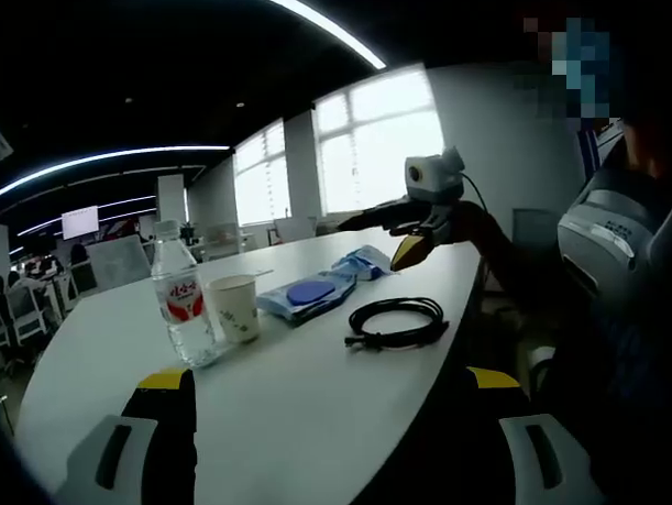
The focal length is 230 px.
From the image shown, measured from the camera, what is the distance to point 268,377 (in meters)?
0.214

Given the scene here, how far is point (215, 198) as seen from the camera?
5.112m

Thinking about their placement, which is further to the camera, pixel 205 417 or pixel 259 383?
pixel 259 383

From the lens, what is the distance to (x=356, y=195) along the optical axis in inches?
117.16

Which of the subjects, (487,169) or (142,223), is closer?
(487,169)

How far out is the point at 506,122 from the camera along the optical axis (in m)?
1.609

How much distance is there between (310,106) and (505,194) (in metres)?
2.890

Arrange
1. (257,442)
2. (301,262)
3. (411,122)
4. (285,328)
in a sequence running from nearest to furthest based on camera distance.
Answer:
(257,442), (285,328), (301,262), (411,122)

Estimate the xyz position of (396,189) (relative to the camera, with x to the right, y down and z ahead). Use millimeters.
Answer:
(711, -744, 2630)

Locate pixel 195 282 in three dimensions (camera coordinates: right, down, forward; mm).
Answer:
(-160, 32, 229)

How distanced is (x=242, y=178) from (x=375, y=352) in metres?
4.973

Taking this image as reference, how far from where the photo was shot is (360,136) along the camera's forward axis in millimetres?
2753

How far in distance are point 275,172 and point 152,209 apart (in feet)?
13.204

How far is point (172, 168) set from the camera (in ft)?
14.356

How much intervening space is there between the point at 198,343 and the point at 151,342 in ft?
0.518

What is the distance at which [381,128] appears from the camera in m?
2.557

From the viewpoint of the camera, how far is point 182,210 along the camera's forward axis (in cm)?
495.9

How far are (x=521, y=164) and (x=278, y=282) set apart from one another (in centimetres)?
242.8

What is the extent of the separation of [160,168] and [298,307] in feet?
19.324

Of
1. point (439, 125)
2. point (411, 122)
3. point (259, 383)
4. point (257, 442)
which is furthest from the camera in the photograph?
point (411, 122)

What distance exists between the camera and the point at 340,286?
47.0cm

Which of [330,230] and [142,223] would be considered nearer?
[330,230]

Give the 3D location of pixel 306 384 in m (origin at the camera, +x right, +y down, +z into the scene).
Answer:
(-0.029, 0.129, 0.203)
